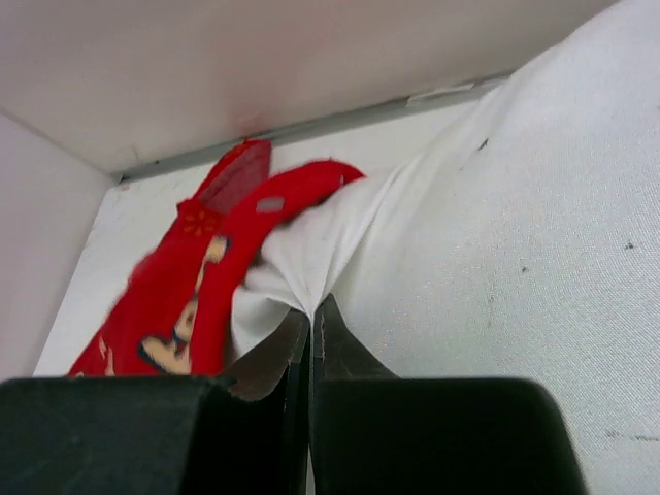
> camera to the spot at pixel [25, 283] longer than camera to the spot at pixel [376, 391]? Yes or no?
yes
> Please report the distance between the lens and the spot at pixel [54, 152].
approx. 26.0 in
> The spot at pixel [224, 159] is how far from the spot at pixel [57, 348]?
approx. 15.5 in
> I need to know which of the spot at pixel [126, 456] and the spot at pixel [430, 120] is farther from the camera.
the spot at pixel [430, 120]
> Can you measure the spot at pixel [25, 283] to the spot at pixel [430, 120]?
approx. 25.2 in
> Give me the range from the camera to the spot at pixel [57, 348].
approx. 24.1 in
> The spot at pixel [224, 159] — depth?
approx. 21.8 in
